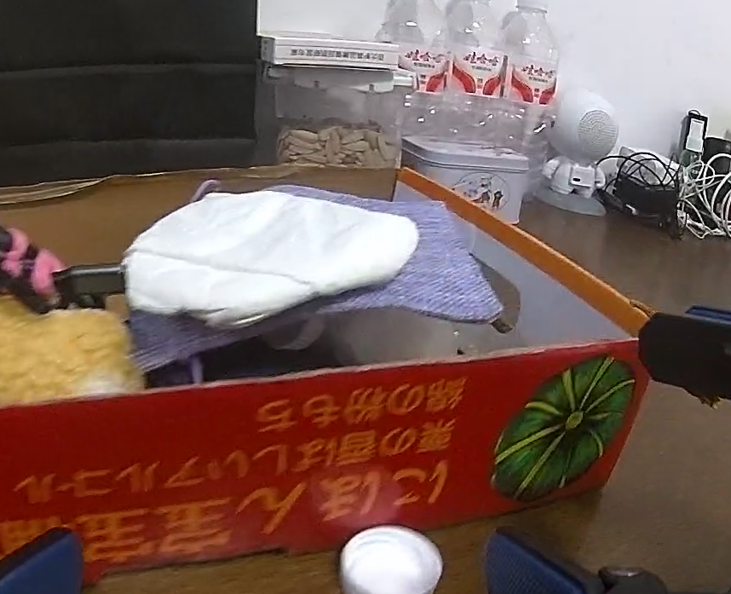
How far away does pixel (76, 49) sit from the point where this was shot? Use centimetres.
around 43.8 centimetres
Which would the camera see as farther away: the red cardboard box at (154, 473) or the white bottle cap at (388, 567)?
the white bottle cap
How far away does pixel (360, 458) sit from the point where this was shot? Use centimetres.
around 17.5 centimetres
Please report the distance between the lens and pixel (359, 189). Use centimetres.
around 38.8 centimetres
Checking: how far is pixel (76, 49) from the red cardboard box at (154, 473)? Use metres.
around 0.414 metres
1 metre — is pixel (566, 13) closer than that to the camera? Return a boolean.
true
